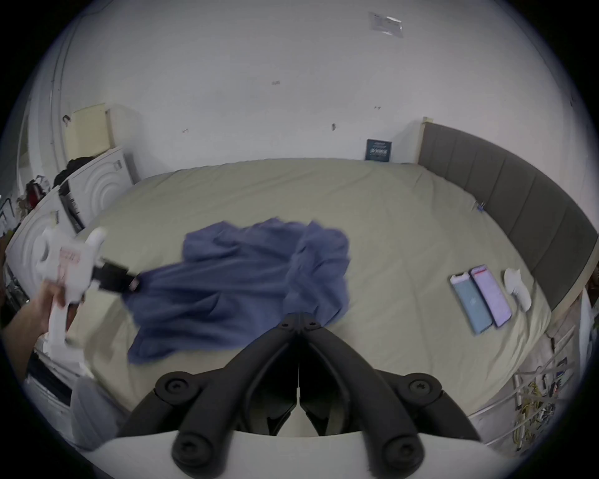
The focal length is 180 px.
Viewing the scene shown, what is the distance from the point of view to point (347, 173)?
0.705 meters

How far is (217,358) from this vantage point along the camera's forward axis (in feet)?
0.661

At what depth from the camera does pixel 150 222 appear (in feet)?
1.536

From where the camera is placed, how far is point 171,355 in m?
0.192

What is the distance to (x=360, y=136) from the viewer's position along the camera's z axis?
947mm

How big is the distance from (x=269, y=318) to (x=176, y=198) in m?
0.642

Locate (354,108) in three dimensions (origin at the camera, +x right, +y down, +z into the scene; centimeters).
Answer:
(32.8, -78.2, 83.8)

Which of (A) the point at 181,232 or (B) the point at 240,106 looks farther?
(B) the point at 240,106

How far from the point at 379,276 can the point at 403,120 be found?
1.115m

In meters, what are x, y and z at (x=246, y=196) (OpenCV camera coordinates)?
(-0.174, -0.142, 0.555)

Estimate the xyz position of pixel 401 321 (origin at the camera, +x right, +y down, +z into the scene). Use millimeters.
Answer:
(167, 135, 239)

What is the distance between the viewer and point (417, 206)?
489 mm

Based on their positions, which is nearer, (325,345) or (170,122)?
(325,345)

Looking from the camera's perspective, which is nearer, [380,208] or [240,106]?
[380,208]

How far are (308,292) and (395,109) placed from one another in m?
1.198

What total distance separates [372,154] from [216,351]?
1.240 m

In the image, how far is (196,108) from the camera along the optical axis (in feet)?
2.652

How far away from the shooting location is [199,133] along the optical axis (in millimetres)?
921

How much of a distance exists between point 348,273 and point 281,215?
23.4cm

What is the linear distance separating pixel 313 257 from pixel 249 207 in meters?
0.282

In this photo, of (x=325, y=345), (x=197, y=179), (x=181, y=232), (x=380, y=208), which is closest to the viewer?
(x=325, y=345)

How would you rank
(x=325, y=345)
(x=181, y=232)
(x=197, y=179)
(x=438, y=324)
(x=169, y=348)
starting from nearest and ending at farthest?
1. (x=325, y=345)
2. (x=169, y=348)
3. (x=438, y=324)
4. (x=181, y=232)
5. (x=197, y=179)

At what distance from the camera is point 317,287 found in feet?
0.887
